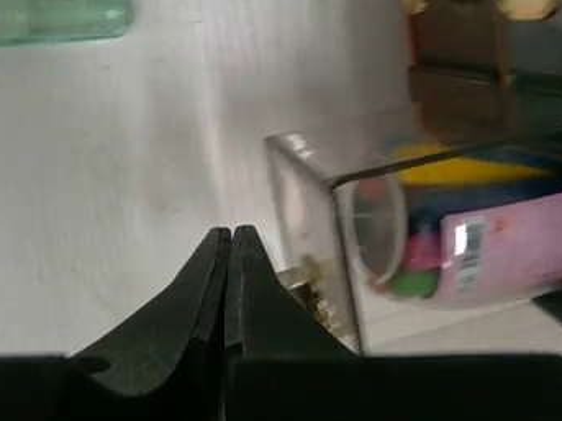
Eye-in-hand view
What's the depth to pixel <182, 97>?
Around 259 mm.
farther from camera: pixel <482, 217> or pixel <328, 2>?
Pixel <328, 2>.
Check whether pixel <233, 264> lies at a greater depth than pixel <289, 336>. Write 1 for yes and 0 for no.
1
Hey, which is nearer the camera, pixel <521, 151> or pixel <18, 17>?
Pixel <521, 151>.
